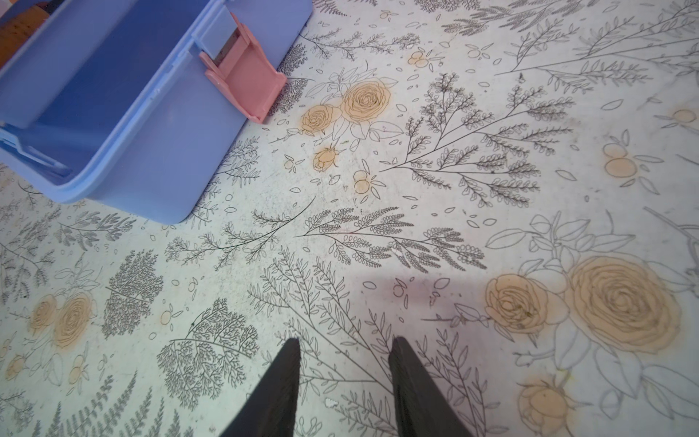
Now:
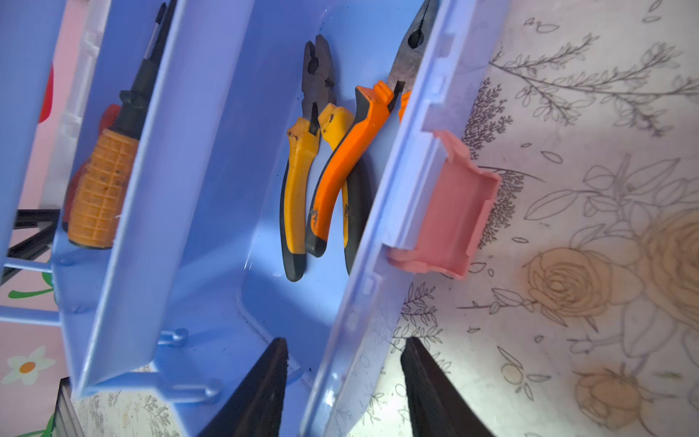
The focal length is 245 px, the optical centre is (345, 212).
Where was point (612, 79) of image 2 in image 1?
[343, 42]
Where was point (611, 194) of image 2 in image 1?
[337, 82]
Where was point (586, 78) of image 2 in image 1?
[335, 42]
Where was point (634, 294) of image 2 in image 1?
[338, 116]
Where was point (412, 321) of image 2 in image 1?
[243, 157]
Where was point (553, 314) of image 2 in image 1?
[309, 132]
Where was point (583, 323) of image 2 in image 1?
[320, 133]
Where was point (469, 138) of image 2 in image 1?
[288, 67]
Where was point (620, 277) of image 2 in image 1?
[335, 111]
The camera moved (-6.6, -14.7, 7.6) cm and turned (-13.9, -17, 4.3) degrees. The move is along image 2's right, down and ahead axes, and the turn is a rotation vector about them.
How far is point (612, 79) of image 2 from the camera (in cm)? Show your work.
In image 1: (343, 42)
Lens distortion: small, but non-square pixels can throw off triangulation
Estimated depth: about 10.2 cm
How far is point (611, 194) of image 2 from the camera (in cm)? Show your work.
In image 1: (337, 82)
Lens distortion: small, but non-square pixels can throw off triangulation
Estimated depth: about 9.8 cm
